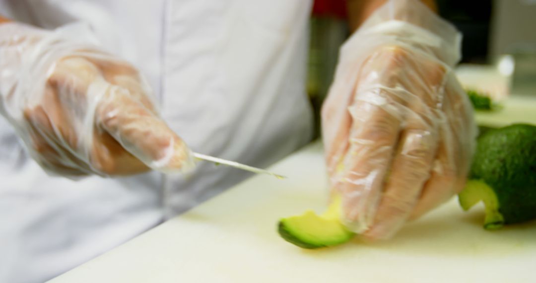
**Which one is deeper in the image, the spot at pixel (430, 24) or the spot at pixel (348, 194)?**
spot at pixel (430, 24)

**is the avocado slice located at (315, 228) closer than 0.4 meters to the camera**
No.

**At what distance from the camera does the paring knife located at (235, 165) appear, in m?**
0.494

